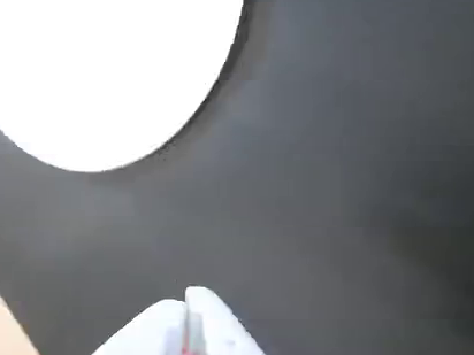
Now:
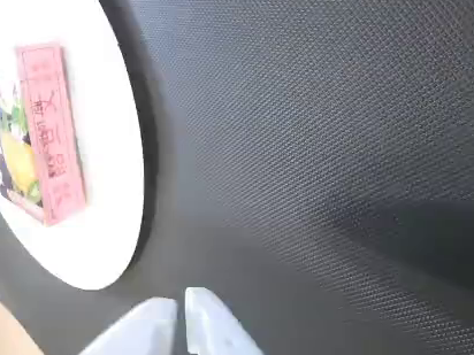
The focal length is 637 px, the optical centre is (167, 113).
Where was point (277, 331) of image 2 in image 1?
[311, 204]
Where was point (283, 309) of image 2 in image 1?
[328, 184]
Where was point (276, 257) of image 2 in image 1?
[343, 136]
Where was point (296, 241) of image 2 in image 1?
[369, 126]
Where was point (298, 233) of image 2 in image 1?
[374, 120]
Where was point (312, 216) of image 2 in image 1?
[394, 109]
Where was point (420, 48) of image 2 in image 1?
out of view
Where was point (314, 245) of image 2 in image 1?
[385, 133]
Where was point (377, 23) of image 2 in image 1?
out of view
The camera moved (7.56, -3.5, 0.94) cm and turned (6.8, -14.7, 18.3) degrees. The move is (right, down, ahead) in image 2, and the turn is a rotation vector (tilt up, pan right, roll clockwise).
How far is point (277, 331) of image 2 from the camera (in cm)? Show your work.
In image 1: (311, 204)
Lens distortion: too large to triangulate
Depth: about 17.2 cm
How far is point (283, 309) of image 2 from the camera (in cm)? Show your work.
In image 1: (328, 184)
Lens distortion: too large to triangulate
Depth: about 16.7 cm
